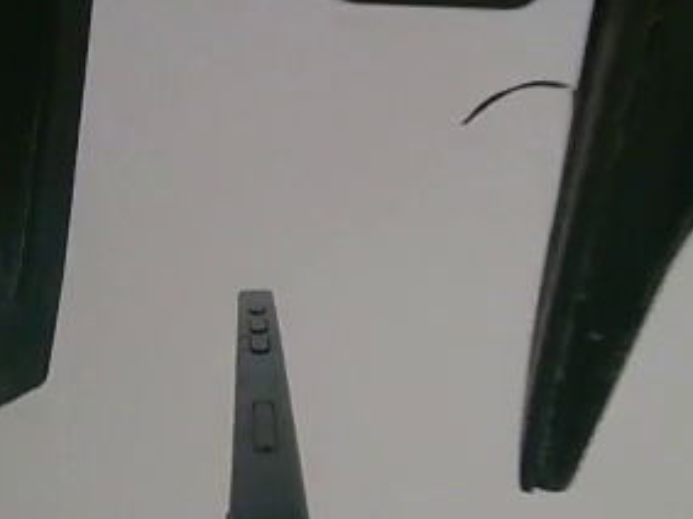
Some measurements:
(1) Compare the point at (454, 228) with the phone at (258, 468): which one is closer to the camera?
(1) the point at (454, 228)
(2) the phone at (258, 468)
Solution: (2) the phone at (258, 468)
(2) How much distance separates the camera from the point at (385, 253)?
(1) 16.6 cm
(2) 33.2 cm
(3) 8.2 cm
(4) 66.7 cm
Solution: (4) 66.7 cm
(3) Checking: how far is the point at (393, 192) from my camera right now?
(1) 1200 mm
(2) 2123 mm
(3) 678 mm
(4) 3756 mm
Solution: (3) 678 mm
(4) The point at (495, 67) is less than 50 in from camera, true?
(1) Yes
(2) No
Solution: (1) Yes
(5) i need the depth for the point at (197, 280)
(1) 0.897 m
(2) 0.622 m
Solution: (2) 0.622 m
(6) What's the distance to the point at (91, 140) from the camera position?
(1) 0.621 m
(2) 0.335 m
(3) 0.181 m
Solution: (1) 0.621 m
